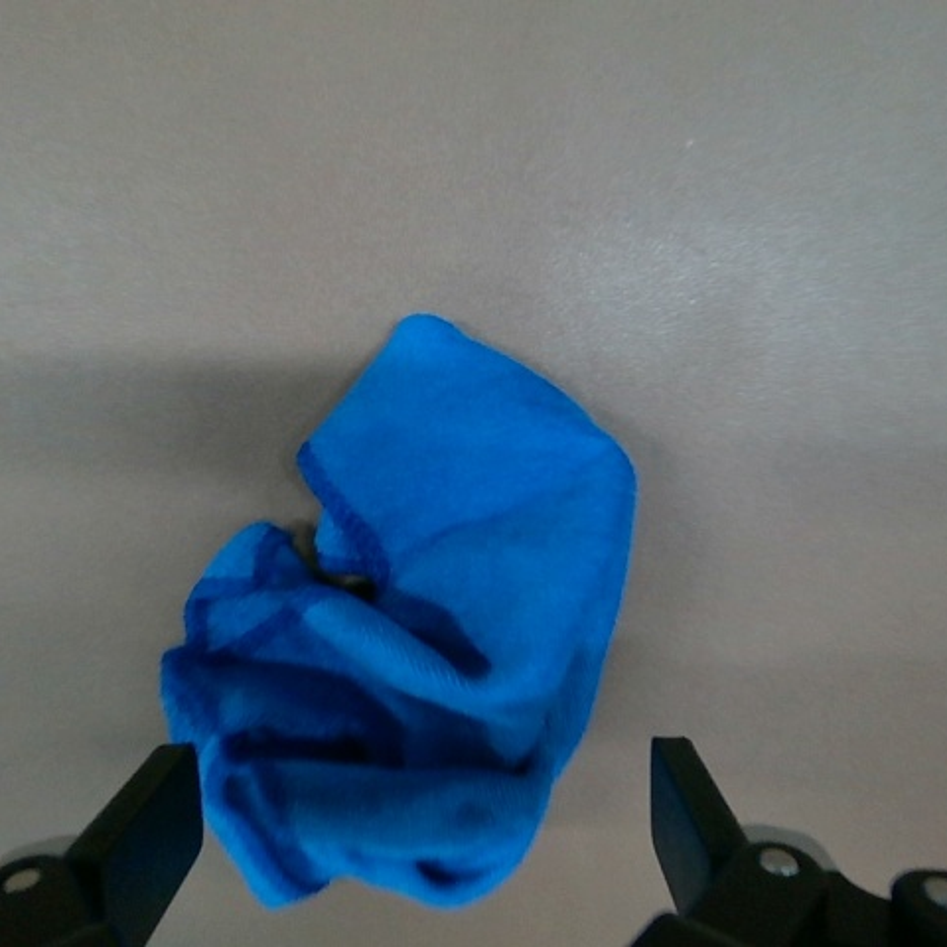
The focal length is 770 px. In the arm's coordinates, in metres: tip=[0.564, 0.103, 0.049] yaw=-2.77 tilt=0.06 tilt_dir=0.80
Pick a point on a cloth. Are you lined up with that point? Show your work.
Cloth: pixel (435, 654)
Where the gripper would land: (427, 746)
Offset right in the picture ≈ 0.002 m
Offset up in the picture ≈ 0.018 m
Picture right, in the arm's axes = (cos(yaw), sin(yaw)) = (cos(-2.77), sin(-2.77)) = (-0.932, -0.363)
Picture up, in the arm's axes = (-sin(yaw), cos(yaw)) = (0.363, -0.932)
Move = offset right * picture right + offset up * picture up = 0.002 * (-0.932, -0.363) + 0.018 * (0.363, -0.932) = (0.005, -0.018) m
Goal = tip + move = (0.564, 0.103) + (0.005, -0.018) = (0.569, 0.085) m
Length of the move = sqrt(0.005^2 + (-0.018)^2) = 0.019 m
Lined up (within 0.02 m)? 0.019 < 0.02, so yes
